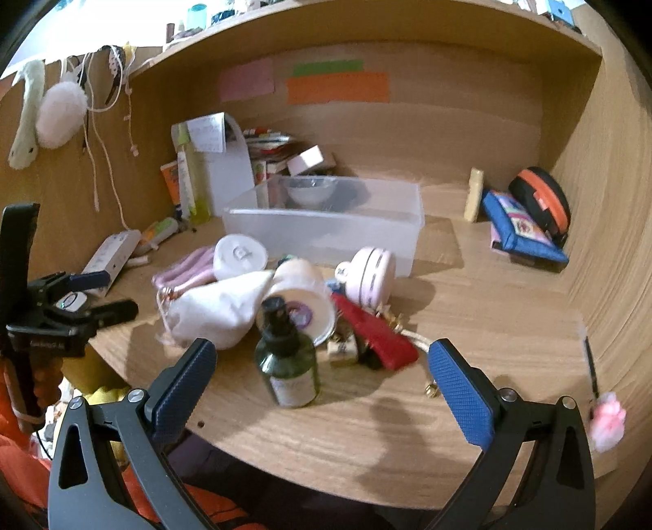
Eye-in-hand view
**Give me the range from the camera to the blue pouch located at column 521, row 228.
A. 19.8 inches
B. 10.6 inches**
B. 10.6 inches

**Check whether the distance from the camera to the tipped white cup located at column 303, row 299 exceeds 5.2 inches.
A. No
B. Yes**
B. Yes

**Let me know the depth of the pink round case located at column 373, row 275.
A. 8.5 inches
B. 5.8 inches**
A. 8.5 inches

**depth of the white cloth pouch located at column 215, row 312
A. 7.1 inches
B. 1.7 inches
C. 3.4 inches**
A. 7.1 inches

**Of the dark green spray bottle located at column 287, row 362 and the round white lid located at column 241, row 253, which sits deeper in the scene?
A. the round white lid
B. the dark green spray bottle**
A. the round white lid

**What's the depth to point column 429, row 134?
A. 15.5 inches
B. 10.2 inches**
A. 15.5 inches

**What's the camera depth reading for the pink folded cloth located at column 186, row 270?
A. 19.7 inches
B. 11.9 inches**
B. 11.9 inches

